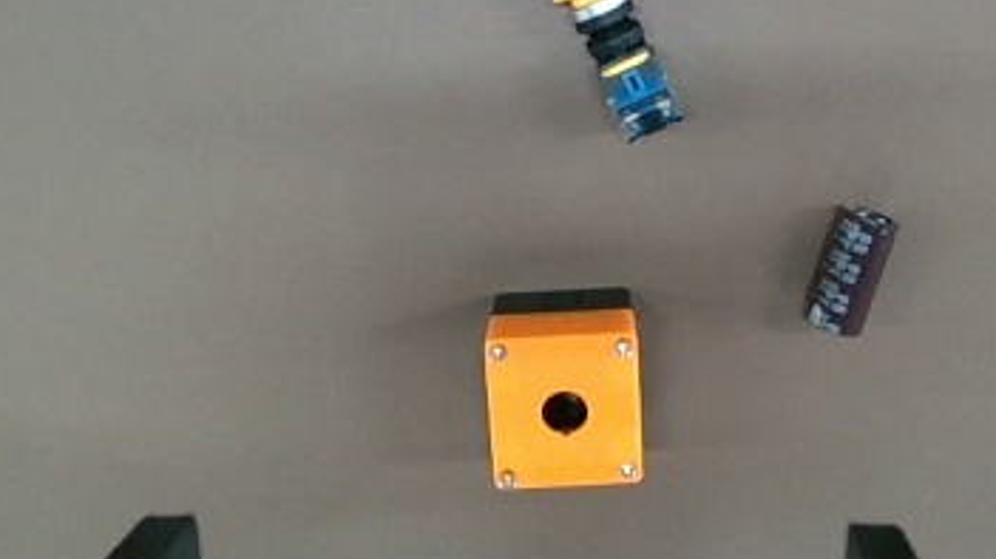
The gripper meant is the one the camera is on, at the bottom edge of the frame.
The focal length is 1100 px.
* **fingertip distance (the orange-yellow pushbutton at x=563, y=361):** 353 millimeters
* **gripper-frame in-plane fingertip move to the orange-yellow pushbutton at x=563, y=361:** left by 6 millimeters, down by 79 millimeters
